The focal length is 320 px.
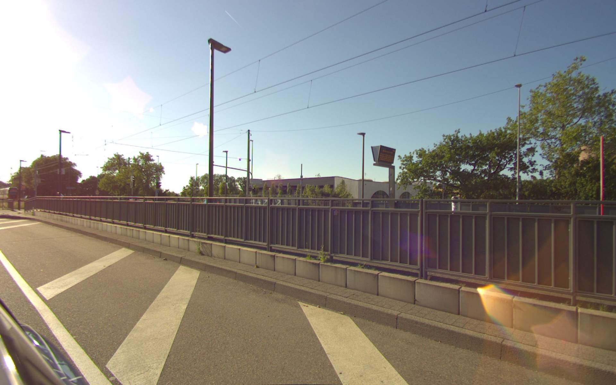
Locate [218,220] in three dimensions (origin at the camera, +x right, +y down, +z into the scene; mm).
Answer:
(-1859, 620, 6989)

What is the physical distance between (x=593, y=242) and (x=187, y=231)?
740 cm

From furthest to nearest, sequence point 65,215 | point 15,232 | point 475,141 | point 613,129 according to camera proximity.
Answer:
point 475,141
point 613,129
point 65,215
point 15,232

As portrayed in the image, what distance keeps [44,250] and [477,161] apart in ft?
99.8

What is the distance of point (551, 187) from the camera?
23.4 meters

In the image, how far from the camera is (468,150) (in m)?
30.1

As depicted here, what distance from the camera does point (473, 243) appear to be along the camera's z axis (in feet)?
11.5

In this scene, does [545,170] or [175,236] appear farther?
[545,170]

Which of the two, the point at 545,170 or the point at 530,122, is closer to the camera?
the point at 530,122

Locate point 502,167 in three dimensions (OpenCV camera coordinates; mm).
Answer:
(18338, -2095, 29420)

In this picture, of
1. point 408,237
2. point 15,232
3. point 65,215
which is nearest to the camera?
point 408,237

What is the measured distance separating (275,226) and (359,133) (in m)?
13.2

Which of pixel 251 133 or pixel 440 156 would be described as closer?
pixel 440 156

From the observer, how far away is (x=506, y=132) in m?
27.8

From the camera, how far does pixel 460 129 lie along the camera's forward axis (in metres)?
29.6

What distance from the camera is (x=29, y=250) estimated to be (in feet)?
28.3

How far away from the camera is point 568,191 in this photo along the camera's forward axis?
74.6 feet

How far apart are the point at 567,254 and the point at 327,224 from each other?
112 inches

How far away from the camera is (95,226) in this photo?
1239 cm

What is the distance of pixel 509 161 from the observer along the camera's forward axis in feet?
103

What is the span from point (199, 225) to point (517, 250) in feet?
20.3

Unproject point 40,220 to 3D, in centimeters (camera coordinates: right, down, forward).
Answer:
(-1449, 154, 1767)

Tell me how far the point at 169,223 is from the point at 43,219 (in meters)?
13.8
